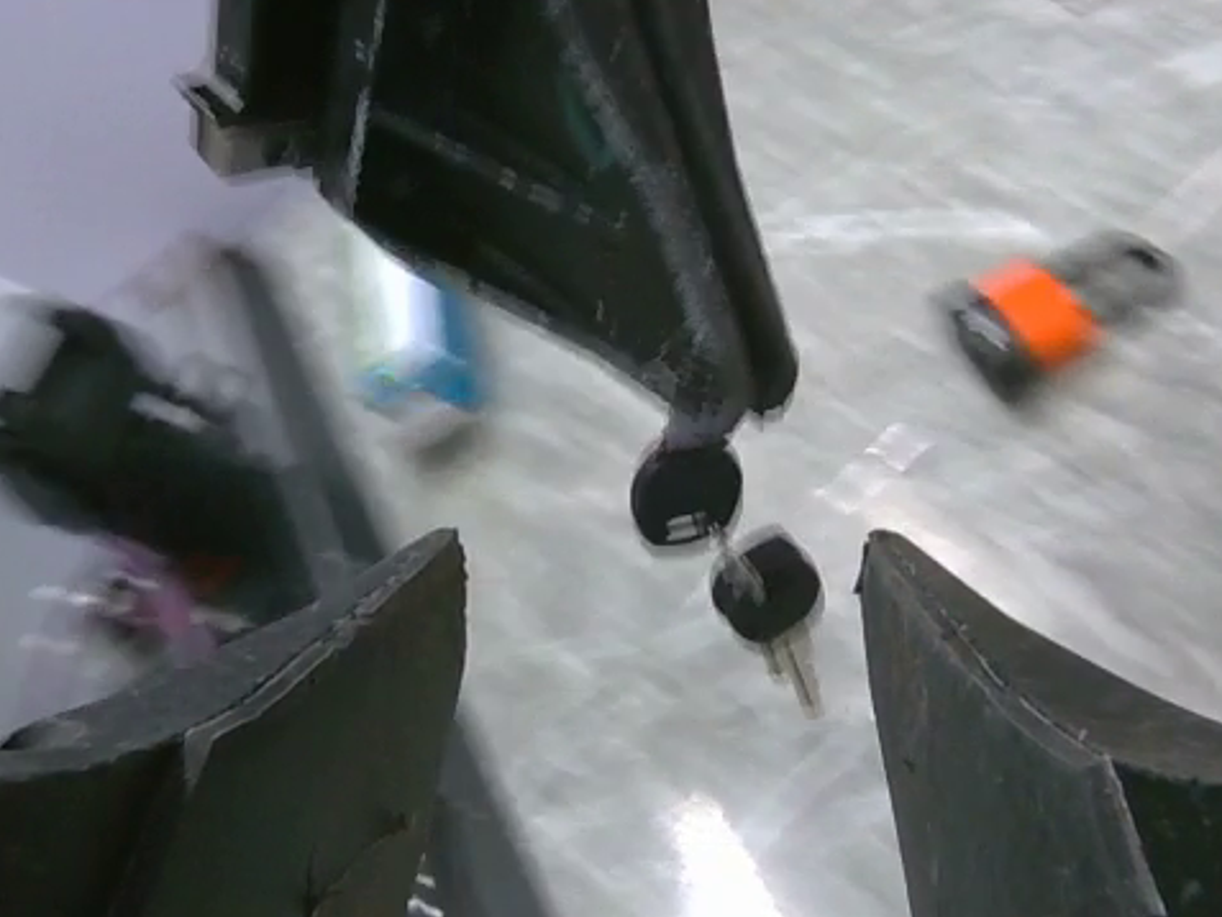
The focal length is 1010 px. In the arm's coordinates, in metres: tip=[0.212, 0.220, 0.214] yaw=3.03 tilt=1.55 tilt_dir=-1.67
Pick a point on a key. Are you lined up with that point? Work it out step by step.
Key: pixel (764, 590)
Spot straight below the gripper: (994, 883)
Error right in the image ≈ -0.006 m
Error up in the image ≈ 0.023 m
Image right, in the arm's axes = (cos(yaw), sin(yaw)) = (cos(3.03), sin(3.03)) = (-0.994, 0.111)
Image up, in the arm's axes = (-sin(yaw), cos(yaw)) = (-0.111, -0.994)
Move = error right · image right + error up · image up = -0.006 · (-0.994, 0.111) + 0.023 · (-0.111, -0.994) = (0.003, -0.024) m
New position = tip + move = (0.212, 0.220) + (0.003, -0.024) = (0.215, 0.196) m
Distance to move = √(0.003² + (-0.024)²) = 0.024 m
Lined up (within 0.02 m)? 0.024 ≥ 0.02, so no
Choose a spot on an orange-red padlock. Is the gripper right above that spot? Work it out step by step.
Orange-red padlock: pixel (1028, 313)
Spot straight below the gripper: (994, 883)
Error right in the image ≈ 0.052 m
Error up in the image ≈ 0.189 m
Image right, in the arm's axes = (cos(yaw), sin(yaw)) = (cos(3.03), sin(3.03)) = (-0.994, 0.111)
Image up, in the arm's axes = (-sin(yaw), cos(yaw)) = (-0.111, -0.994)
Move = error right · image right + error up · image up = 0.052 · (-0.994, 0.111) + 0.189 · (-0.111, -0.994) = (-0.073, -0.182) m
New position = tip + move = (0.212, 0.220) + (-0.073, -0.182) = (0.139, 0.038) m
Distance to move = √((-0.073)² + (-0.182)²) = 0.196 m
Lined up (within 0.02 m)? 0.196 ≥ 0.02, so no
